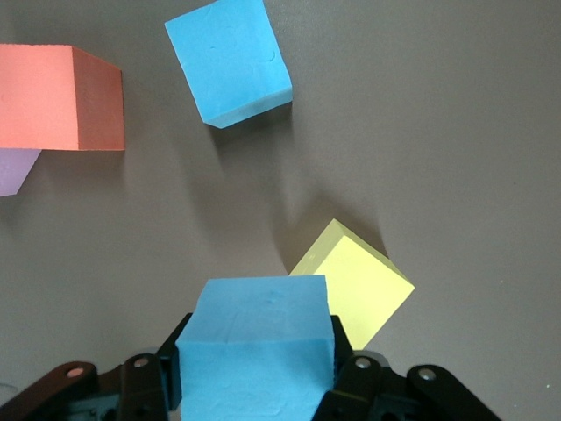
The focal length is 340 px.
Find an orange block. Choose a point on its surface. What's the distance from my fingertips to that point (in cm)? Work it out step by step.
Where the fingertips would meet: at (261, 342), depth ≈ 16.4 cm
Orange block: at (53, 96), depth ≈ 20.5 cm
Ahead = object depth − fingertip depth = 20.5 − 16.4 = 4.1 cm
Right of the fingertips ≈ -13.0 cm
Down from the fingertips ≈ -13.4 cm
Distance = √(ahead² + right² + down²) = √(4.1² + (-13.0)² + (-13.4)²) = 19.1 cm
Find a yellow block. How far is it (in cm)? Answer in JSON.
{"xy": [355, 294], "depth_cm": 22.6}
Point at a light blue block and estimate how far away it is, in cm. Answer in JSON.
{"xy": [259, 325], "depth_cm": 13.0}
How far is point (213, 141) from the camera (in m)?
0.268
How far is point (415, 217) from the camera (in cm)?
27.7
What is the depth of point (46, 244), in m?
0.285
